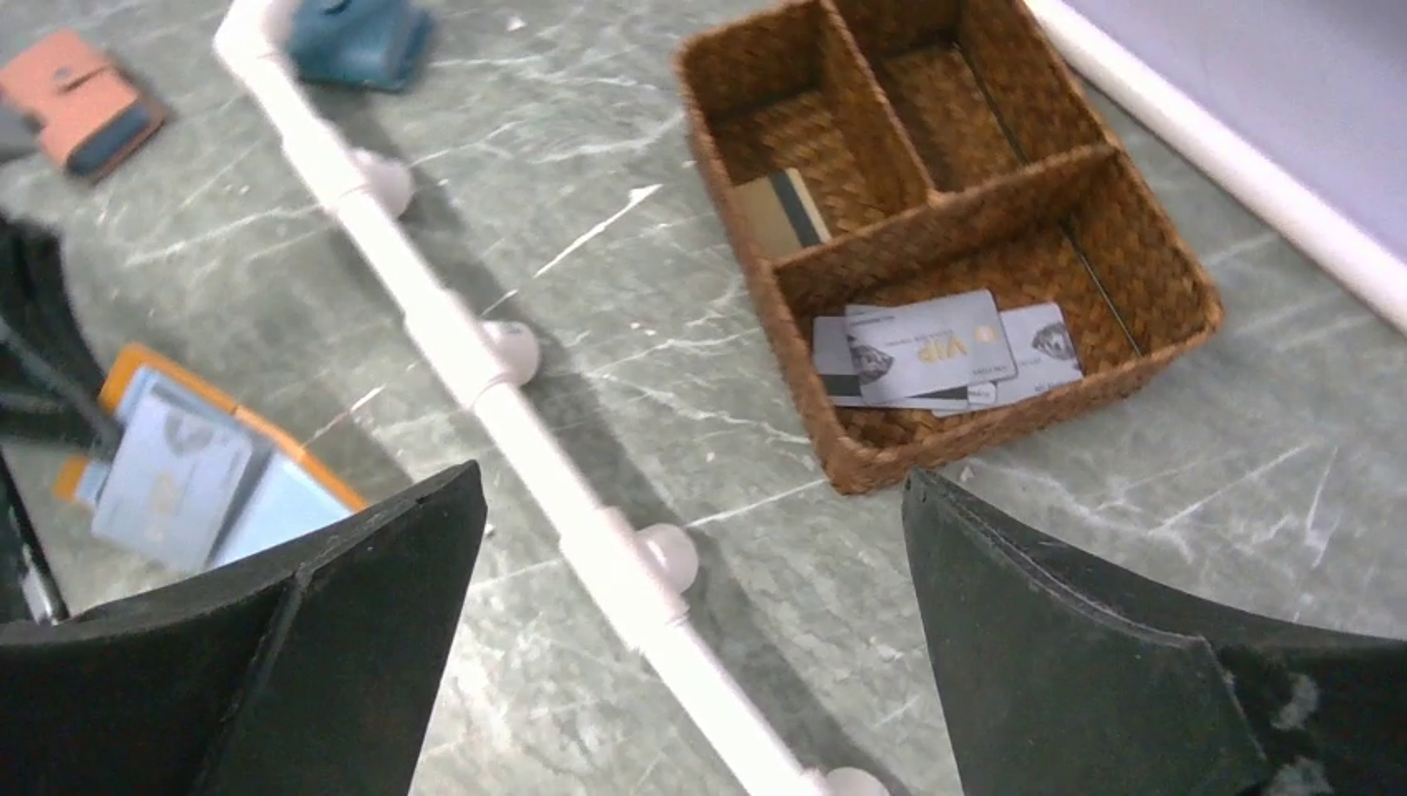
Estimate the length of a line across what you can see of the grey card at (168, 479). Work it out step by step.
Real size ≈ 6.0 cm
Endpoints: (116, 457), (229, 506)
Apparent size = √((229 - 116)² + (506 - 457)²) = 123 px
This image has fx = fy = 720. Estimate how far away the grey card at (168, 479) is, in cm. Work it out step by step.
Depth = focal length × real size / apparent size = 720 × 6.0 / 123 = 35.1 cm
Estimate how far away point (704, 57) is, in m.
0.41
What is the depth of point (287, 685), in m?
0.08
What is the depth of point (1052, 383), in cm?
39.7
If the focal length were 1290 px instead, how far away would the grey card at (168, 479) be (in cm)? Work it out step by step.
Depth = focal length × real size / apparent size = 1290 × 6.0 / 123 = 62.9 cm
